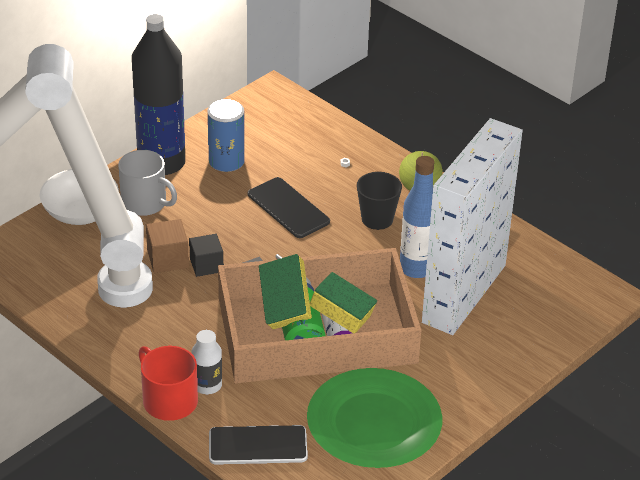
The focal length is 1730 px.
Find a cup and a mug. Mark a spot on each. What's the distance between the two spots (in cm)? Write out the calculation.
Cup: pixel (378, 199), depth: about 298.6 cm
Mug: pixel (144, 182), depth: about 300.9 cm
Difference in the image plane: about 40.8 cm
Depth difference = 300.9 - 298.6 = 2.3 cm
Straight-line distance = sqrt(difference in the image plane^2 + depth difference^2) = sqrt(40.8^2 + 2.3^2) = 40.9 cm
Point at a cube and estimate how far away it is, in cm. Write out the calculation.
Position in the image: (167, 246)
Opposite edges: (164, 222), (171, 270)
Span in pixels = sqrt((171 - 164)^2 + (270 - 222)^2) = 49 px
Real span: about 8.3 cm
Distance = focal length * real span / span in pixels = 1730 * 8.3 / 49 = 293.0 cm
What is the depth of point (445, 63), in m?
4.604
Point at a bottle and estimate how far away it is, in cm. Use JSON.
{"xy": [208, 362], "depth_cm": 268.8}
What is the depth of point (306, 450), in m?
2.640
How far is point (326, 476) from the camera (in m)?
2.612
